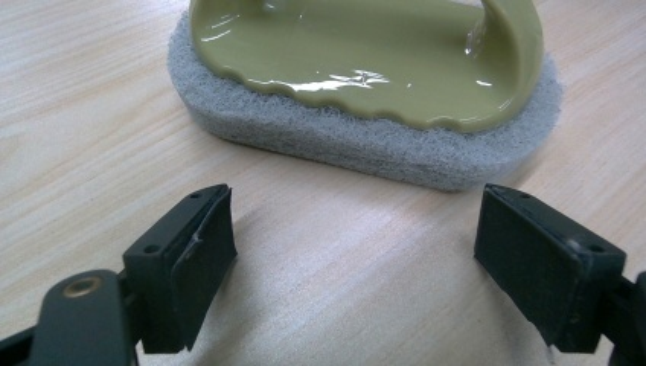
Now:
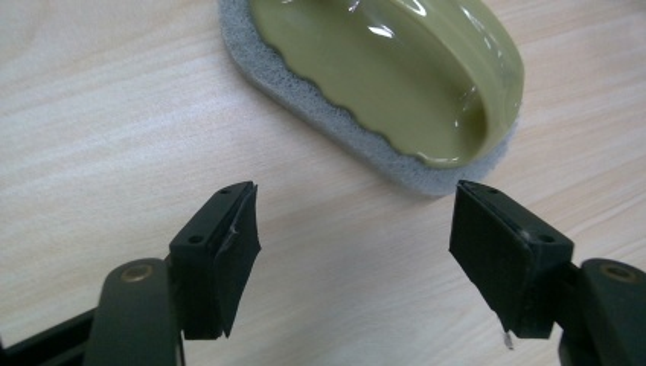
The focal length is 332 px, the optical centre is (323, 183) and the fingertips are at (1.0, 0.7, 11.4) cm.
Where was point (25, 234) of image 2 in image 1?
out of view
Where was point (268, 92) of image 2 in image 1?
[240, 127]
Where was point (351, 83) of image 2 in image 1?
[324, 72]
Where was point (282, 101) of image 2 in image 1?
[257, 128]
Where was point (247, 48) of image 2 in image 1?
[202, 87]
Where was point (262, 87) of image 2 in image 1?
[231, 122]
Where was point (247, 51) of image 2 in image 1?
[203, 90]
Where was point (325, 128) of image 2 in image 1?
[316, 136]
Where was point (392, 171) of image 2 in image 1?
[422, 154]
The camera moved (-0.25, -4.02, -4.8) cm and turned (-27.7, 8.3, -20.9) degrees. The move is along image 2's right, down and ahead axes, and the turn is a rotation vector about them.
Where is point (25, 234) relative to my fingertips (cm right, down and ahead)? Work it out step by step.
Same point in image 1: out of view, so can't triangulate
Estimated depth ≈ 12.4 cm
Right of the camera ≈ -11.3 cm
Down from the camera ≈ 1.9 cm
Offset = (right, down, depth) - fingertips = (-11.3, 1.9, 12.4) - (1.0, 0.7, 11.4) = (-12.3, 1.2, 1.0) cm
Is that point where the fingertips would close? no
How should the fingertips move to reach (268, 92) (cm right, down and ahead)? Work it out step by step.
Same point in image 1: (240, 127)
Lens distortion: small
Without the rotation = (240, 127) rotated by (27.7, -8.3, 20.9) degrees = (226, -124)
Parallax in y = -124 - 92 = -216 px
Pixels from centre = -124 - 183 = -307 px
Depth = (focal length × move down - pixels from centre × move ahead) / parallax = (332 × (-4.02) - (-307) × (-4.8)) / (-216) = (-1334.64 - 1473.6) / (-216) = -2808.24 / (-216) = 13.0 cm
Right of the camera = (x - centre x) × depth / focal length = (268 - 323) × 13.0 / 332 = -2.2 cm
Down from the camera = (y - centre y) × depth / focal length = (92 - 183) × 13.0 / 332 = -3.6 cm
Offset = (right, down, depth) - fingertips = (-2.2, -3.6, 13.0) - (1.0, 0.7, 11.4) = (-3.2, -4.3, 1.6) cm
Is that point where the fingertips would close? no
